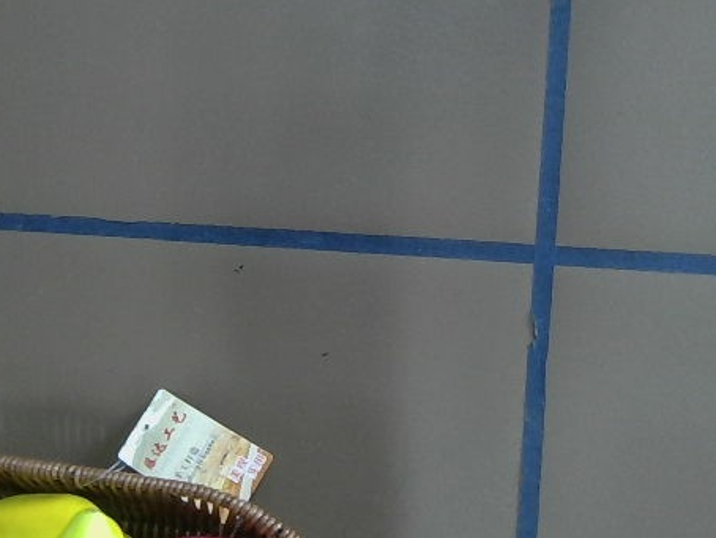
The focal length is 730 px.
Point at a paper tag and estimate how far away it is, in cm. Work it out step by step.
Pixel: (177, 444)
Opposite edges: (138, 423), (253, 492)
Apparent size = sqrt((253 - 138)**2 + (492 - 423)**2) = 134 px
Actual size ~ 7.2 cm
Depth = focal length * actual size / apparent size = 730 * 7.2 / 134 = 39.2 cm
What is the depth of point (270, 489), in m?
0.39
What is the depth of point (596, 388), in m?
0.37
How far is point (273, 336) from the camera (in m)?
0.39
